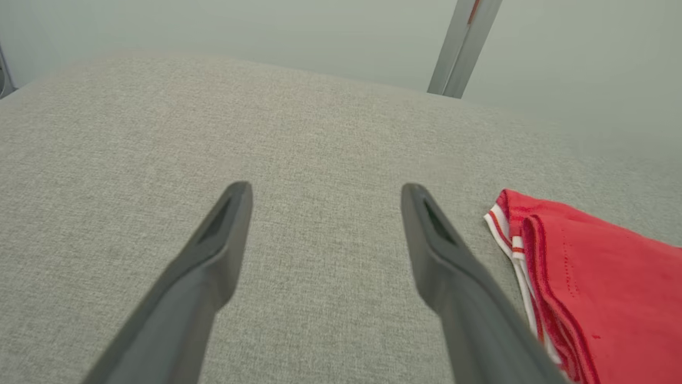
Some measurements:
Which object has the greater depth, the surface at x=486, y=292 or the surface at x=653, y=268?
The surface at x=653, y=268

Say the depth of the surface at x=101, y=251. I need it in centimeters.
20.8 cm

Say the depth of the surface at x=488, y=342. I need it in centimeters.
6.6 cm

is the surface at x=464, y=171 nearer to camera compared to the surface at x=349, y=249
No

How far off is the surface at x=171, y=130 from whoever took this picture (centimeters)?
30.3 cm

Any idea how far the surface at x=488, y=342 is from the surface at x=171, y=130 (centimeters)?
30.0 cm

Measure the straight-line distance from the surface at x=101, y=251 to the surface at x=486, y=292. I need it in centimeters.
21.5 cm

